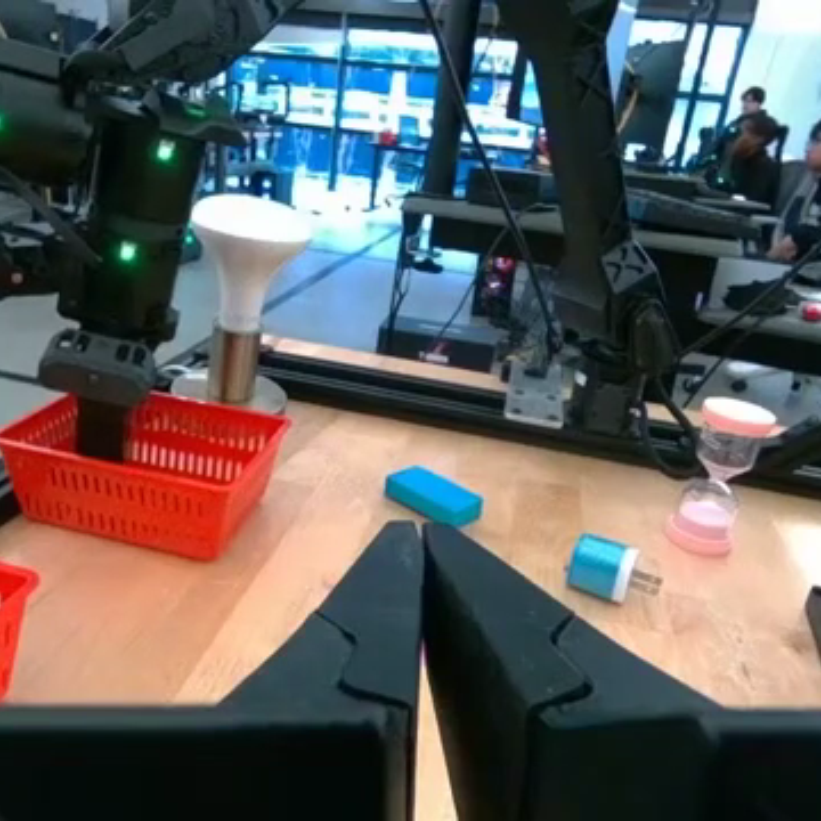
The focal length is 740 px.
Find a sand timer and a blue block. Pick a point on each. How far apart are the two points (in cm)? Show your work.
Sand timer: pixel (740, 423), depth: about 46.2 cm
Blue block: pixel (420, 489), depth: about 50.5 cm
Offset in the image plane: about 20.2 cm
Depth offset = 50.5 - 46.2 = 4.3 cm
Total distance = sqrt(offset in the image plane^2 + depth offset^2) = sqrt(20.2^2 + 4.3^2) = 20.7 cm
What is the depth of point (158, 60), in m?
0.357
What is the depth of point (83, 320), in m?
0.416
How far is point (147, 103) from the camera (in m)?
0.382
